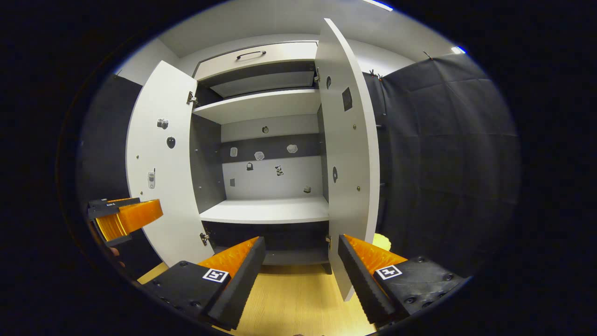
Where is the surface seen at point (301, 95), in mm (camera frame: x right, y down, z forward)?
(9, -302, 461)

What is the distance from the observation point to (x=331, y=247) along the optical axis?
16.58 inches

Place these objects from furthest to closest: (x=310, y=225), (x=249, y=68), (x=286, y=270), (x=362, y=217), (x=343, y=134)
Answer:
(x=310, y=225) > (x=286, y=270) > (x=249, y=68) > (x=343, y=134) > (x=362, y=217)

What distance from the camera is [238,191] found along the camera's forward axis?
727 mm

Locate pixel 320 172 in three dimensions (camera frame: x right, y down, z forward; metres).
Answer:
(0.103, 0.004, 0.721)

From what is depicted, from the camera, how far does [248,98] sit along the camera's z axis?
17.19 inches

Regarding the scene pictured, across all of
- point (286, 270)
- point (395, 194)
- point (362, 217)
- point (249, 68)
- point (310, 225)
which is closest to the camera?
point (362, 217)

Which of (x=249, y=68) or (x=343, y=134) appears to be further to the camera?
(x=249, y=68)

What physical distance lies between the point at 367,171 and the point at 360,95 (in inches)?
4.40

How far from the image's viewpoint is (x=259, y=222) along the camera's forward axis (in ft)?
1.493

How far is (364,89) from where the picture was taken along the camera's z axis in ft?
0.512

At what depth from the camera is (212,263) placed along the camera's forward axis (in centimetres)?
8.3

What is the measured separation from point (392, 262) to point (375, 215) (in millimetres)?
103

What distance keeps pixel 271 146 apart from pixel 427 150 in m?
0.936

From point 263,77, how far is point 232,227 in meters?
0.858

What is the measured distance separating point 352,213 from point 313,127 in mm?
566

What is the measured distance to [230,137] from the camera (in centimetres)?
69.5

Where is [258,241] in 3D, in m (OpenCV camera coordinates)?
(-0.045, 0.085, 0.141)

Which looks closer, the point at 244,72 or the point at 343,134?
the point at 343,134

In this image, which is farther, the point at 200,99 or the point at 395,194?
the point at 395,194

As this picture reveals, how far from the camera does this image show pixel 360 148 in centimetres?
19.1

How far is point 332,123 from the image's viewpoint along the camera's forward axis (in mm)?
326

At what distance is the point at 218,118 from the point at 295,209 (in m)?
0.565
